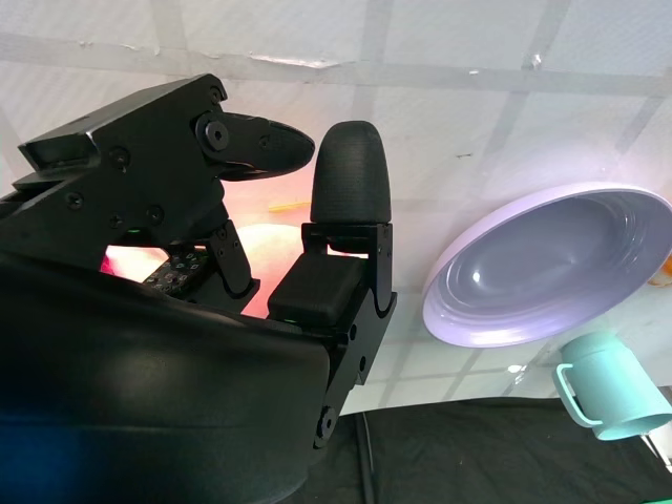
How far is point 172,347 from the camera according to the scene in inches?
2.43

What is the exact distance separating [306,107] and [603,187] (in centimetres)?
18.6

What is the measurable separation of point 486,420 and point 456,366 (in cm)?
51.3

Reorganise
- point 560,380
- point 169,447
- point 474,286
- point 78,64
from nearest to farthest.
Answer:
point 169,447 → point 78,64 → point 474,286 → point 560,380

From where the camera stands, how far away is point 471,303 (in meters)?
0.38

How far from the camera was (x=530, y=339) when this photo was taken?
400 millimetres

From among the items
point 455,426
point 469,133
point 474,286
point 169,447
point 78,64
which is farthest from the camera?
point 455,426

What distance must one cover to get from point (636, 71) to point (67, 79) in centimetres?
29.8

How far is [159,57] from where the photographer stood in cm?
18.6

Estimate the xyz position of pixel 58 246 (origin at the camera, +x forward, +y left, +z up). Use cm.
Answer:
(6.5, 4.4, 0.1)

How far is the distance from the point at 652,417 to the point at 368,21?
48.4cm

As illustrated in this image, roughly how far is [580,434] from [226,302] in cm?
111.7

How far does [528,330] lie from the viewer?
0.40 meters

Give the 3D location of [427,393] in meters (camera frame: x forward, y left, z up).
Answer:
(0.562, -0.121, -0.188)

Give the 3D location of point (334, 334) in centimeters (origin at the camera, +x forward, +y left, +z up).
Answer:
(10.6, 0.1, -2.0)

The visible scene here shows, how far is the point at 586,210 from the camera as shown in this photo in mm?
301

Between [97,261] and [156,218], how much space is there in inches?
0.59

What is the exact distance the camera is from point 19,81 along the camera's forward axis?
0.602 feet

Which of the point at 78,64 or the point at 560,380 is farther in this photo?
the point at 560,380

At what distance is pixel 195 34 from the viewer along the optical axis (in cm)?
18.2

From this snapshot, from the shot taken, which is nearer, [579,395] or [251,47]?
[251,47]

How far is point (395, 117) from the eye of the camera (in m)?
0.23

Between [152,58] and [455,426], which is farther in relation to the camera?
[455,426]
